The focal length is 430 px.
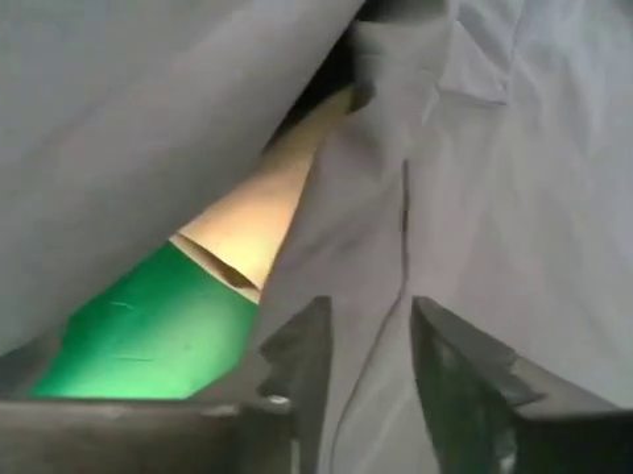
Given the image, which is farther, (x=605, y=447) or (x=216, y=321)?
(x=216, y=321)

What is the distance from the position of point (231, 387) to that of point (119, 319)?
0.133 m

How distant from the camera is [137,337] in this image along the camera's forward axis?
17.4cm

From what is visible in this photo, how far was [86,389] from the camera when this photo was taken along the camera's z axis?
16.4cm

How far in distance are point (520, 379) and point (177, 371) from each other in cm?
14.4

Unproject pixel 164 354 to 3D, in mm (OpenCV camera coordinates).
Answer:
(-62, 48, 174)

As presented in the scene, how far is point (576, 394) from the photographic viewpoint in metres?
0.060

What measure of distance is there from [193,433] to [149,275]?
159 mm

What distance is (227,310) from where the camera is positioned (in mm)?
185

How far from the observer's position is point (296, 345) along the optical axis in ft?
0.247

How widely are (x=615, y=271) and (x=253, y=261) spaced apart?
19.7cm

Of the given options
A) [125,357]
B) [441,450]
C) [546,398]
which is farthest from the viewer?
[125,357]

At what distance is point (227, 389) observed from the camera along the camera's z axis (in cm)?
6.0

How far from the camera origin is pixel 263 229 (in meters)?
0.193

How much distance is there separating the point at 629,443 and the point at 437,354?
45 millimetres

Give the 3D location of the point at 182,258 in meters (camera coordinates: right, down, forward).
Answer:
(-0.059, 0.010, 0.188)

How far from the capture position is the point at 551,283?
22.4cm

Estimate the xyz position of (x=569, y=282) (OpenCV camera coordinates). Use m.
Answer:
(0.135, 0.024, 0.226)

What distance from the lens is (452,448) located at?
76mm

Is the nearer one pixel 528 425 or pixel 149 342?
pixel 528 425

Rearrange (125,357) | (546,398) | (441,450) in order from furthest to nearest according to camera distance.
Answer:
(125,357)
(441,450)
(546,398)

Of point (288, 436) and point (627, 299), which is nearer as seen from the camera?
point (288, 436)
